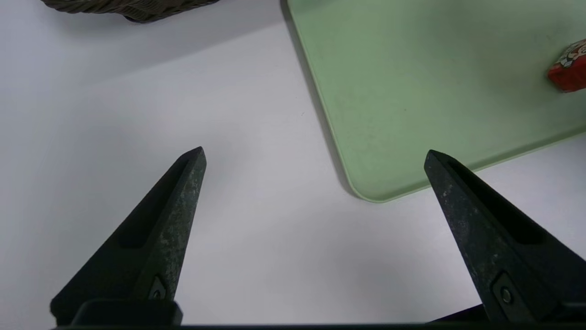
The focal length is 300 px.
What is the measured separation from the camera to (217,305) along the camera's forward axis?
0.32m

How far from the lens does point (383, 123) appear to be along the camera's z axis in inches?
12.80

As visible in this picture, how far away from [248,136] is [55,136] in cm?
21.6

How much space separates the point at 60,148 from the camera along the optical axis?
1.066 feet

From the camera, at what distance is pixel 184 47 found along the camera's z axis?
330 mm

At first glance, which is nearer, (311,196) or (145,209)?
(145,209)

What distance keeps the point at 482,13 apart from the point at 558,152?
177 mm

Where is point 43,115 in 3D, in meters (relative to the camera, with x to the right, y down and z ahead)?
(-0.279, -0.058, 0.326)

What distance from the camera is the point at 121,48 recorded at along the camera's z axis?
33.0 centimetres

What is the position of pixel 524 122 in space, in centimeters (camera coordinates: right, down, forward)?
(25.9, -4.9, 32.5)

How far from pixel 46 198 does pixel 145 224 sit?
333 millimetres

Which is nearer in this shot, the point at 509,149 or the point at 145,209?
the point at 145,209

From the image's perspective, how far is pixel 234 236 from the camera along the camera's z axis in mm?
321

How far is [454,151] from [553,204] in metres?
0.12

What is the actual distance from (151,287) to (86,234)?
1.039 feet

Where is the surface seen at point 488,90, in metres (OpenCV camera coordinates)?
(0.219, -0.085, 0.326)

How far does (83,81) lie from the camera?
12.92 inches

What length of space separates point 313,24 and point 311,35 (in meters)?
0.01

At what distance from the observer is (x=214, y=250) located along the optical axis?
0.32m

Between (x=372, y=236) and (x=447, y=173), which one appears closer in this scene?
(x=447, y=173)

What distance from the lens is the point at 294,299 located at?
31.8cm
